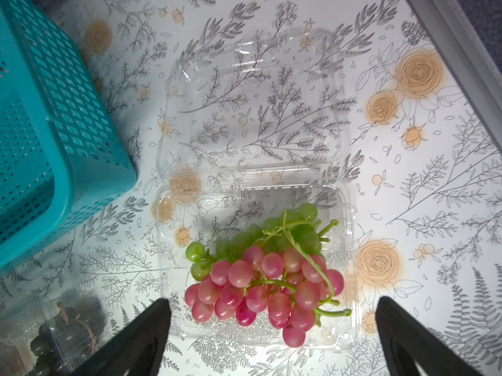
from the fingertips, is the red-pink grapes at (260,287) under 11 cm away
Answer:
yep
how far forward must the claw go to be level with the open container at (349,228)
I need it in cm. Leave out the unit.
Answer:
11.2
How far left or right of the fingertips is the open container at (349,228), in cm?
Answer:
7.8 right
